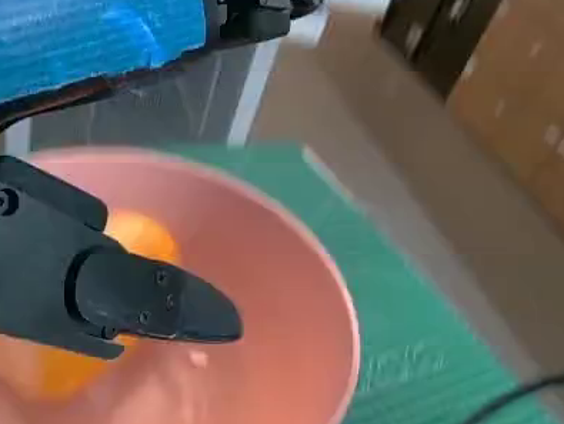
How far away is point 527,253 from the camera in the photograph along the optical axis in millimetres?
2140

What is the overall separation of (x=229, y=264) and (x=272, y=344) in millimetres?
57

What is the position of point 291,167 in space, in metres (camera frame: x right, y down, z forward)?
(0.009, -0.045, 0.576)

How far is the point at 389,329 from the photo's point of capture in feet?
1.410

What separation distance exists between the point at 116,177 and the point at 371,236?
277 mm

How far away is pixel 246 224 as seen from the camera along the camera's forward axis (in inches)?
13.10

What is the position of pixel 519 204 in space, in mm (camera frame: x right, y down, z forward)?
(978, -29, 2441)

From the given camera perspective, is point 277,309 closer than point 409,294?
Yes

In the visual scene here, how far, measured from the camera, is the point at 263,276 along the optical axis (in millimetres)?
320

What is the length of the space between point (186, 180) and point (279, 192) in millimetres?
206

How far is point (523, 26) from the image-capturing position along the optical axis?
2.674m

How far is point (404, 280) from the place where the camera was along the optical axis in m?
0.486

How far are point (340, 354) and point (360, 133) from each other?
7.513 feet

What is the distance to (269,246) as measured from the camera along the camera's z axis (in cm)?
32.6

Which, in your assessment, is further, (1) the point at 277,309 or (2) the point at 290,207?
(2) the point at 290,207

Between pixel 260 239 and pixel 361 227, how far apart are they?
21.9 cm

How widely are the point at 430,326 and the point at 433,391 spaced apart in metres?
0.066

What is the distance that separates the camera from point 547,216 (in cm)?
244.1

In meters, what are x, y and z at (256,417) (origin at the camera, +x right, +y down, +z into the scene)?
(-0.013, 0.099, 0.269)

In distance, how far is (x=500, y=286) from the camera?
1914 mm
